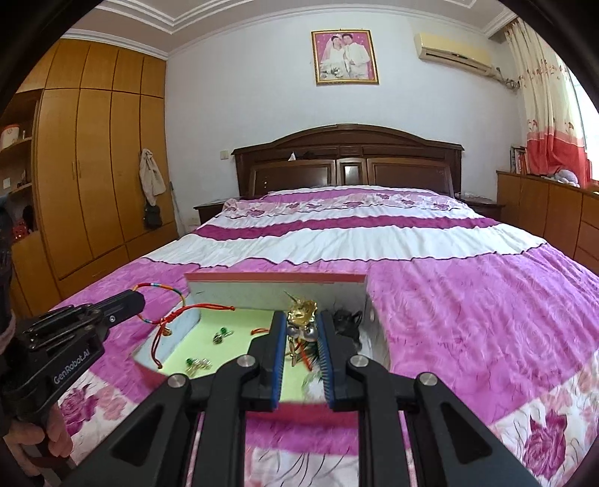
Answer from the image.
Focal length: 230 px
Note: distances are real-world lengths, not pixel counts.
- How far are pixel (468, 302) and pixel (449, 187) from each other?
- 1.708 m.
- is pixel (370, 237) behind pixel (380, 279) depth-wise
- Yes.
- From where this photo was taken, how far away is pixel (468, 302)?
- 0.298 m.
